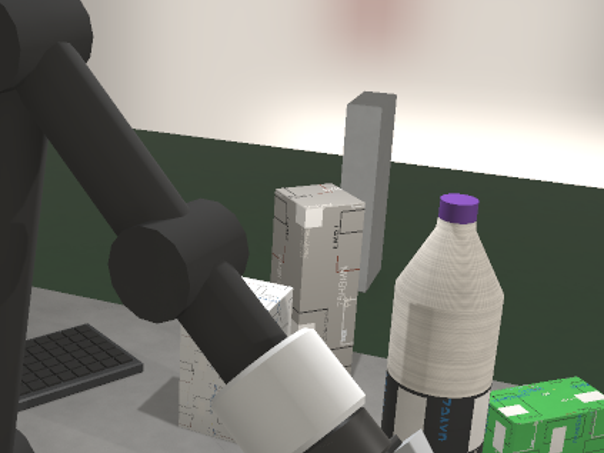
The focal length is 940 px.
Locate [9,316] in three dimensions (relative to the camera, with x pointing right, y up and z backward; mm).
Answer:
(-175, -54, -552)

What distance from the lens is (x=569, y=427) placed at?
37.62 inches

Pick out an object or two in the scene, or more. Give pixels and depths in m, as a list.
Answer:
- box (320, 260): 1.040 m

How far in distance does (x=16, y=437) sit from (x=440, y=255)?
359 mm

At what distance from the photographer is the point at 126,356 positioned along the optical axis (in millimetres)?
1106

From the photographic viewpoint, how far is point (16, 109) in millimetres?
495

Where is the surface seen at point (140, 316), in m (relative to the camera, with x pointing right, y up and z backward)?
(-0.084, -0.047, -0.489)

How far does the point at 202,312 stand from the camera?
479mm

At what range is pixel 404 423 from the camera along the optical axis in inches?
31.98

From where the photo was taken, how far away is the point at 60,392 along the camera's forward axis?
103.2cm

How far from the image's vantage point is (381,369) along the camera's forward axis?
3.806ft

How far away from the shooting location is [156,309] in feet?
1.584

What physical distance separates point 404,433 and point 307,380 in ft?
1.240
